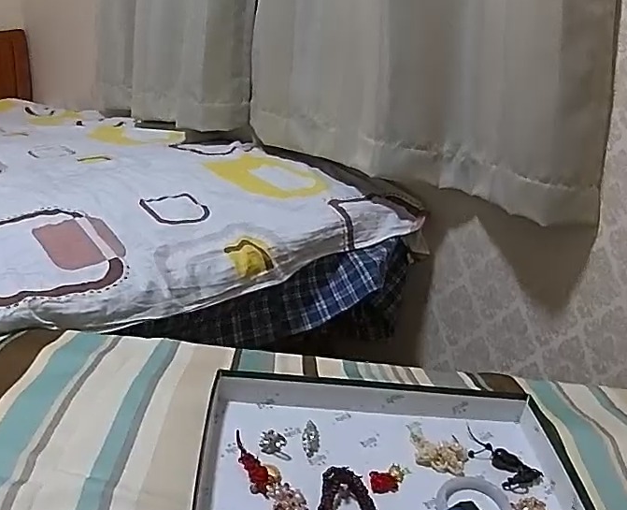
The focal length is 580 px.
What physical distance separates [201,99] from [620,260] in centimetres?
107.6

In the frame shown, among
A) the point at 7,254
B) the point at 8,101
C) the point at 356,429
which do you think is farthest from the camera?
the point at 8,101

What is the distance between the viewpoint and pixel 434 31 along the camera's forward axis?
107.7cm

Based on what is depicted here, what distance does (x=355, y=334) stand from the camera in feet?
4.493

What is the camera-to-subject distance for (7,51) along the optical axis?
94.69 inches

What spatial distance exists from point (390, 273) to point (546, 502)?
2.728ft

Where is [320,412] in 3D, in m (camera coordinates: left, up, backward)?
(-0.009, -0.153, -0.556)

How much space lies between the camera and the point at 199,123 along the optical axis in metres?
1.501

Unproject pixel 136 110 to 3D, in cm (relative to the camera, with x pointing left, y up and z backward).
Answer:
(52.6, 45.9, -169.4)

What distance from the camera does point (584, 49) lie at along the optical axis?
0.892 metres

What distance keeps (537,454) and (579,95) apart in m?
0.663

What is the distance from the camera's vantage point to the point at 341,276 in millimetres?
1094

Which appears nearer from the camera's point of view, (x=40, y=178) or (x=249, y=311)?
(x=249, y=311)

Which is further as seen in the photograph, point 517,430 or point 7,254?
point 7,254

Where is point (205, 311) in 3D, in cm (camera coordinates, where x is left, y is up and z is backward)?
(17.4, -8.9, -91.2)

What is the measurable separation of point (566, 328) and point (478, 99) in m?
0.475

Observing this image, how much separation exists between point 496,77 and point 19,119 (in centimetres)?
174.9

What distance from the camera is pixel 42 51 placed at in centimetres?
243.0

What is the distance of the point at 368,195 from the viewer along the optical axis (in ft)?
4.109

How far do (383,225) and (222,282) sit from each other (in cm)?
41.1

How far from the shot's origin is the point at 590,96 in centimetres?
92.3

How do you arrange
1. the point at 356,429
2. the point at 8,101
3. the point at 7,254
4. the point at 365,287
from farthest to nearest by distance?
the point at 8,101
the point at 365,287
the point at 7,254
the point at 356,429

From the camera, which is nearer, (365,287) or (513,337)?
(365,287)
